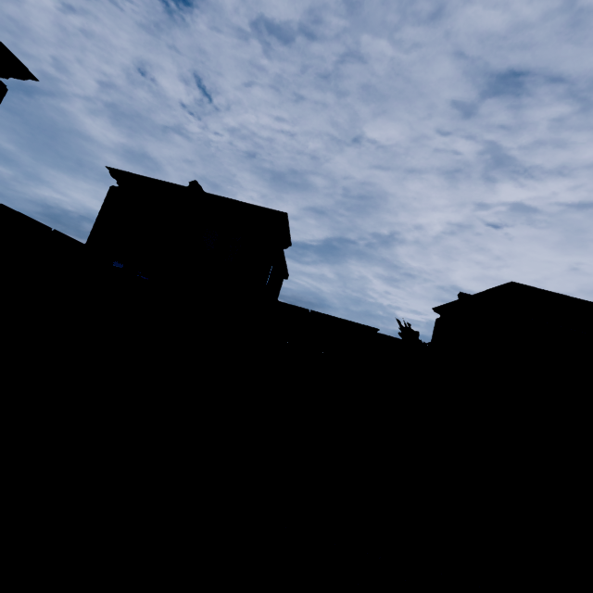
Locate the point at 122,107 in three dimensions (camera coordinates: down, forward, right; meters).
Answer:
(-50.08, 78.75, -46.14)

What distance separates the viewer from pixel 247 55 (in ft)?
259

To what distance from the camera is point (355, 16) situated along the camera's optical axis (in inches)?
2960

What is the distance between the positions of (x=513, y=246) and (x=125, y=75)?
11169 cm

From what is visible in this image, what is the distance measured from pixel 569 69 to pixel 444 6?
32851 millimetres

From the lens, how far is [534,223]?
77500 mm

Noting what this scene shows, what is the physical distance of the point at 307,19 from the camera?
76312 mm

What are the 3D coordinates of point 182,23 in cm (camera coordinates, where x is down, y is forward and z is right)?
(-6914, 7512, -2876)

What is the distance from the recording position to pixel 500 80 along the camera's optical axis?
7362cm

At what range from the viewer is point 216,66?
79750mm

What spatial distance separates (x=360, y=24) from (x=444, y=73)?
24.7 m

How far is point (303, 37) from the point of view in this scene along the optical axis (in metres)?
77.9

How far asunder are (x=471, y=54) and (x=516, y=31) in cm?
951

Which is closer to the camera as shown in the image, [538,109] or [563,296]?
[563,296]

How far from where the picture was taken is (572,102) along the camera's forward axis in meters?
70.3

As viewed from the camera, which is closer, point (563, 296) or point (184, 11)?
point (563, 296)

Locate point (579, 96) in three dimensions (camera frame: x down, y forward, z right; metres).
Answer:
(-46.85, 69.56, 66.41)

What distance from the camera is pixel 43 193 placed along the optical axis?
77.2 metres

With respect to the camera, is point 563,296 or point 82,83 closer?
point 563,296

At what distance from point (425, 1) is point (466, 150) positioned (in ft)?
119

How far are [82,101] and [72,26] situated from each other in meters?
15.5
